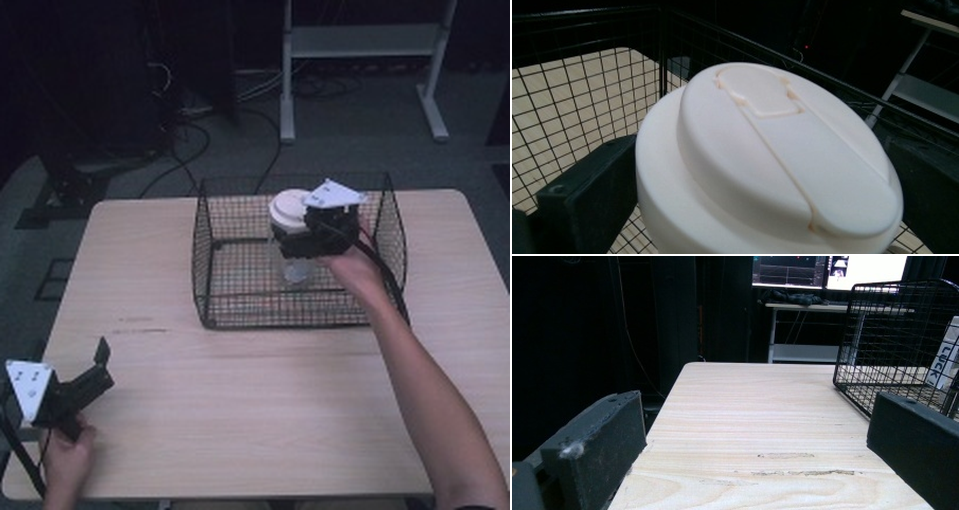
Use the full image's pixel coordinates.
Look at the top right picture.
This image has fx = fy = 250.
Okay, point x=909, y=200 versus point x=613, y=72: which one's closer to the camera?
point x=909, y=200
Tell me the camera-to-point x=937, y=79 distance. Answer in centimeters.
roughly 150.8 centimeters
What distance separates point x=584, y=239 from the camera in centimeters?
roughly 6.0 centimeters
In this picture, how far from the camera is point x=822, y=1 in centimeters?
roughly 139.4 centimeters
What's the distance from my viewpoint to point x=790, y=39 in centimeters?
roughly 144.0 centimeters
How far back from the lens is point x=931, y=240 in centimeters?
roughly 7.0 centimeters
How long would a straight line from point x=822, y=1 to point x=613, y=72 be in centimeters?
roughly 132.7 centimeters
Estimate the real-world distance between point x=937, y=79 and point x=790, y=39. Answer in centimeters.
roughly 92.3 centimeters
